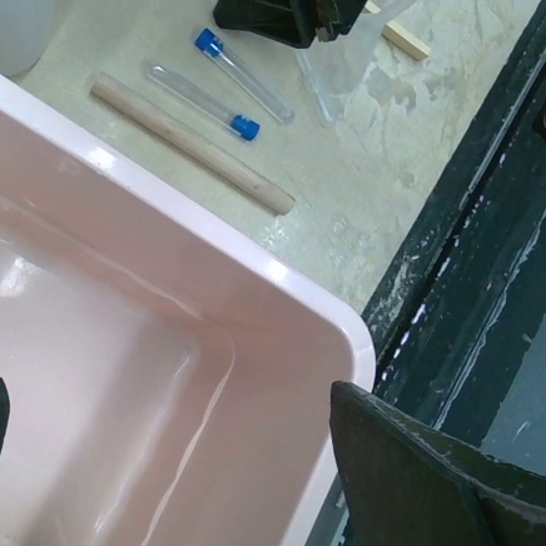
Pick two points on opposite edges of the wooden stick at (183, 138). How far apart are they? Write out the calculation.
Real size ≈ 15.1 cm
Edge pixels: (95, 81), (290, 208)
Size in pixels = sqrt((290 - 95)^2 + (208 - 81)^2) = 233 px
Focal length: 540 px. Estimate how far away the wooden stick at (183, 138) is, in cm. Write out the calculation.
Distance from the camera = focal length * real size / size in pixels = 540 * 15.1 / 233 = 35.0 cm
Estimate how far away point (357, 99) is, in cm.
40.4
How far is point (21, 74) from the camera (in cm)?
32.1
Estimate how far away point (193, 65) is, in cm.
35.9
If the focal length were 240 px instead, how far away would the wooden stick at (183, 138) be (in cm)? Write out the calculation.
Distance from the camera = focal length * real size / size in pixels = 240 * 15.1 / 233 = 15.6 cm
